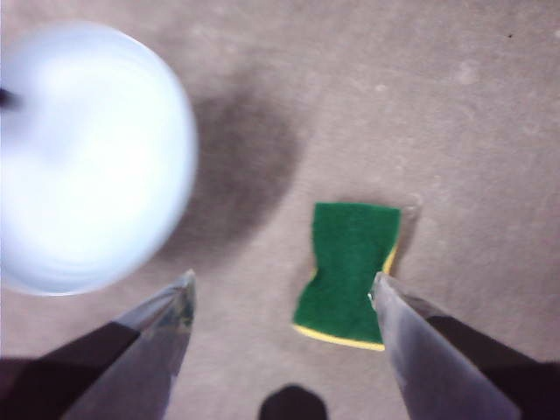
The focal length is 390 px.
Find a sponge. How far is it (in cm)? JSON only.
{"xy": [354, 234], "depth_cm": 29.6}
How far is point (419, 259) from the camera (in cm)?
31.1
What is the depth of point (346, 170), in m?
0.359
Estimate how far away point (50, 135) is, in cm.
32.7
